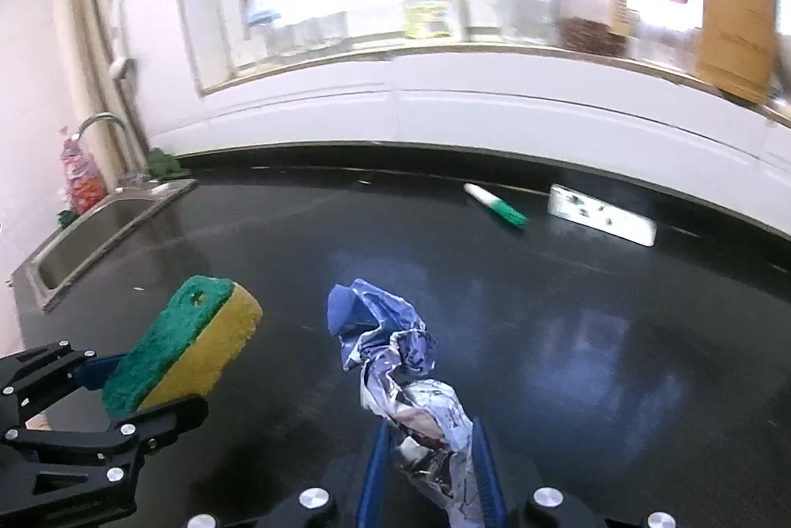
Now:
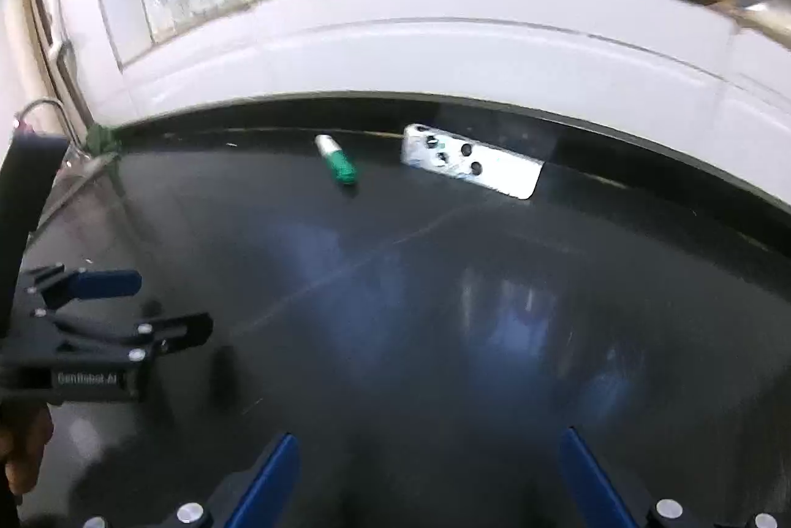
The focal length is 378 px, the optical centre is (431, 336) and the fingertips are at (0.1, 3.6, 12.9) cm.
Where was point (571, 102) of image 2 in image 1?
[659, 174]
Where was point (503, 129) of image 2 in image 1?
[613, 192]
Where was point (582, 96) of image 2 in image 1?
[668, 170]
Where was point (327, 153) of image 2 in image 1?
[487, 201]
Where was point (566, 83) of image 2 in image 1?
[657, 159]
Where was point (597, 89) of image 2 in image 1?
[677, 164]
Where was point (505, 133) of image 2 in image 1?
[615, 195]
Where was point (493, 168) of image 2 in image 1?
[621, 223]
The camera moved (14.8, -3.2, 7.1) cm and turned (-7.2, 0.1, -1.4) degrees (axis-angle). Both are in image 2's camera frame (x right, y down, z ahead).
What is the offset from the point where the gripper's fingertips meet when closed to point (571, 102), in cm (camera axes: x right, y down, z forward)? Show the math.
Same point in image 1: (659, 174)
Lens distortion: too large to triangulate
Depth by eye: about 23.5 cm
Right of the camera: about 10.8 cm
Down from the camera: about -18.0 cm
From the fingertips = (right, down, depth) - fingertips = (10.8, -18.0, 23.5) - (0.1, 3.6, 12.9) = (10.7, -21.6, 10.6) cm
Is that point where the fingertips would close? no
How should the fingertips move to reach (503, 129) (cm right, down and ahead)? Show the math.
Same point in image 1: (613, 192)
Lens distortion: too large to triangulate
Depth by eye: about 26.7 cm
Right of the camera: about 5.8 cm
Down from the camera: about -16.7 cm
From the fingertips = (right, down, depth) - fingertips = (5.8, -16.7, 26.7) - (0.1, 3.6, 12.9) = (5.7, -20.3, 13.8) cm
Is that point where the fingertips would close? no
